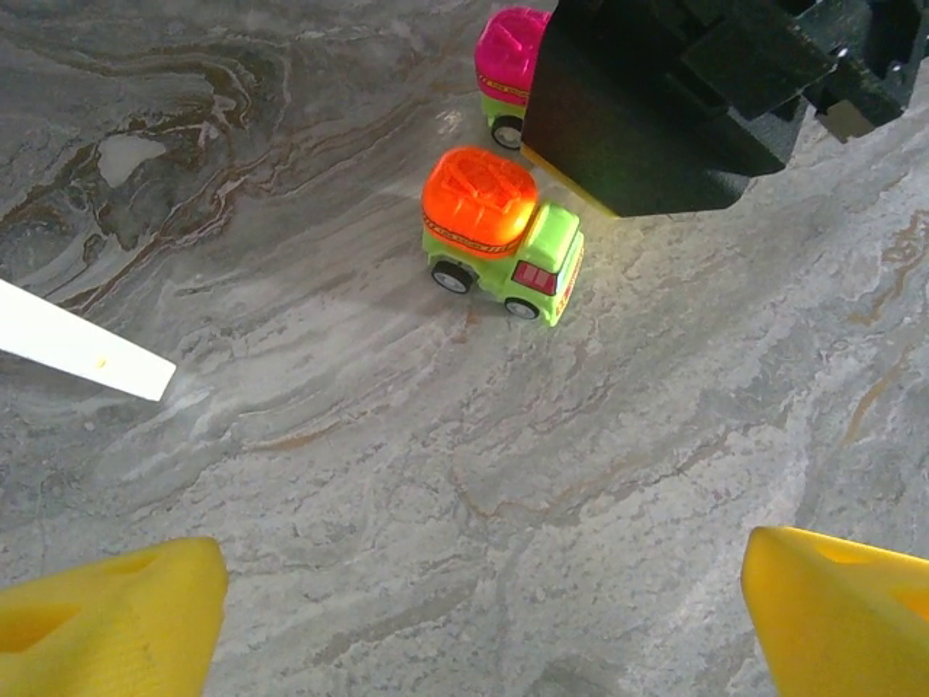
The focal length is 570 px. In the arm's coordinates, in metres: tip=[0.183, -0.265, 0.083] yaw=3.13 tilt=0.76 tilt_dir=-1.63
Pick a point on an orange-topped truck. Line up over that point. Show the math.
Orange-topped truck: pixel (501, 240)
Where the gripper would land: (468, 552)
Gap right in the image ~ 0.007 m
Gap up in the image ~ 0.077 m
Image right, in the arm's axes = (cos(yaw), sin(yaw)) = (cos(3.13), sin(3.13)) = (-1.000, 0.012)
Image up, in the arm's axes = (-sin(yaw), cos(yaw)) = (-0.012, -1.000)
Move = gap right * image right + gap up * image up = 0.007 * (-1.000, 0.012) + 0.077 * (-0.012, -1.000) = (-0.008, -0.077) m
New position = tip + move = (0.183, -0.265) + (-0.008, -0.077) = (0.175, -0.342) m
Length of the move = sqrt((-0.008)**2 + (-0.077)**2) = 0.077 m
Lined up to begin with (within 0.02 m)? 0.077 >= 0.02, so no
